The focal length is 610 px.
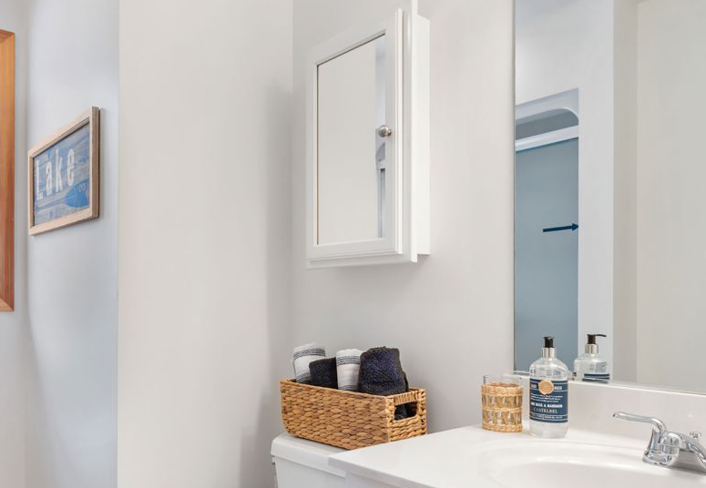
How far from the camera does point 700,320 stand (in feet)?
3.88

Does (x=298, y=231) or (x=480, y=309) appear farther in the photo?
(x=298, y=231)

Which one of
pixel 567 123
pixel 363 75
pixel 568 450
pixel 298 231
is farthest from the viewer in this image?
pixel 298 231

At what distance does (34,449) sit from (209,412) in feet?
2.79

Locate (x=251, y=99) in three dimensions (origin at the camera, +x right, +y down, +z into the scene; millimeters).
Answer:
(-325, -450, 1927)

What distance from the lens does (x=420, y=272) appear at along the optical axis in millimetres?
1594

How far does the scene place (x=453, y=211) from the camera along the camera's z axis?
153 cm

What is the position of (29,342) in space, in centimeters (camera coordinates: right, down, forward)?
(-121, 37, 212)

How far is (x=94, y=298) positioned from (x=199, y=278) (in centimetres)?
31

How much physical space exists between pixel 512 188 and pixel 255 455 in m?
1.08

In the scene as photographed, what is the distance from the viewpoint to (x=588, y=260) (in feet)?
4.31

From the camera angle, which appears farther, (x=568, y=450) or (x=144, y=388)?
(x=144, y=388)

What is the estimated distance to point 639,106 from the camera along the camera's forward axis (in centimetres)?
128

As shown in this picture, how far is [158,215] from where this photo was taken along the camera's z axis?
166cm

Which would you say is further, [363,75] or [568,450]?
[363,75]

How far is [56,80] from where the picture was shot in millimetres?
1982

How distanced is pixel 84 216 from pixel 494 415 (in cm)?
123

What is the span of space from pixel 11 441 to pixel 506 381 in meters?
1.82

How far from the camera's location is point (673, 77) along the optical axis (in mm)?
1245

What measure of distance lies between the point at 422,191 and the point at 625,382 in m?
0.63

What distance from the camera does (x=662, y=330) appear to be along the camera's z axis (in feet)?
4.00

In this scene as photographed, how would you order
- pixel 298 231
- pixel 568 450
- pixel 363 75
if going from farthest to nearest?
pixel 298 231, pixel 363 75, pixel 568 450

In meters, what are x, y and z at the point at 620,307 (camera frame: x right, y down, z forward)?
(0.52, 0.13, 1.27)
